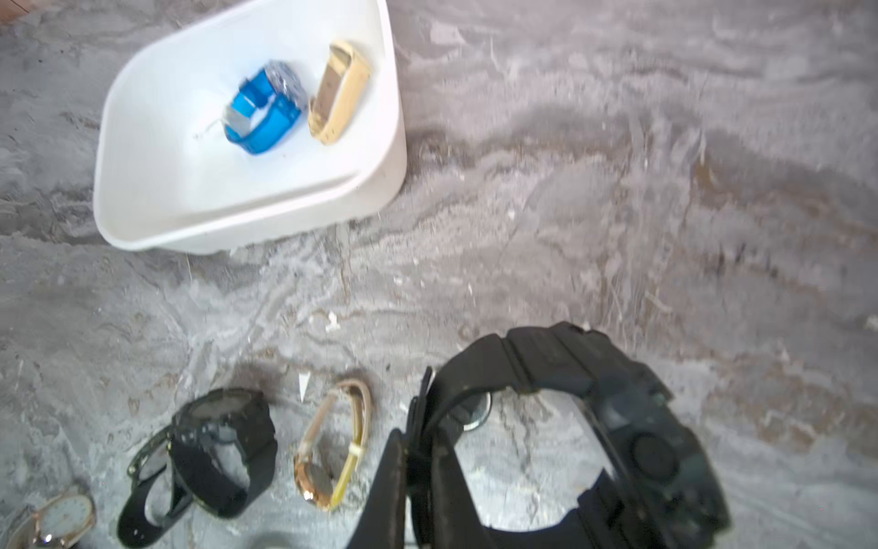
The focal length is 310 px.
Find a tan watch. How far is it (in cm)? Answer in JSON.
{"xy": [343, 84], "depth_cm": 24.8}
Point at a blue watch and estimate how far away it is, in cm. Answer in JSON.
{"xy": [263, 126], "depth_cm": 25.6}
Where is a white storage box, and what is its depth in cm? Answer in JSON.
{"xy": [184, 193], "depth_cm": 28.7}
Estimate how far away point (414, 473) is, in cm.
7.6
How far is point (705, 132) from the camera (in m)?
0.205
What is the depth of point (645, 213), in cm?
20.5
